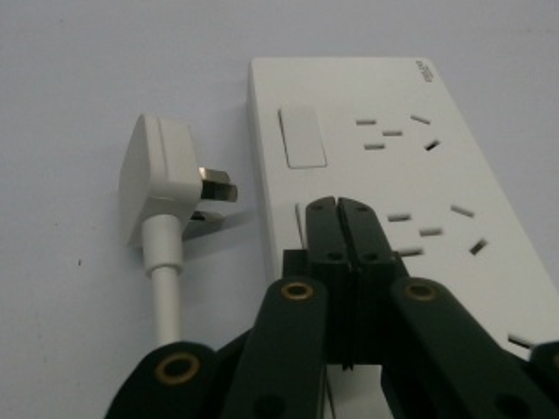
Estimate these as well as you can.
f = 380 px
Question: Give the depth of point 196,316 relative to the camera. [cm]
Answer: The camera is 12.6 centimeters from point 196,316.

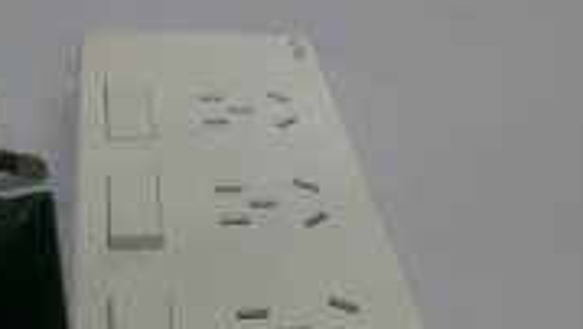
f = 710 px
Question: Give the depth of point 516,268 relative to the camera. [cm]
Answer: The camera is 23.2 centimeters from point 516,268.

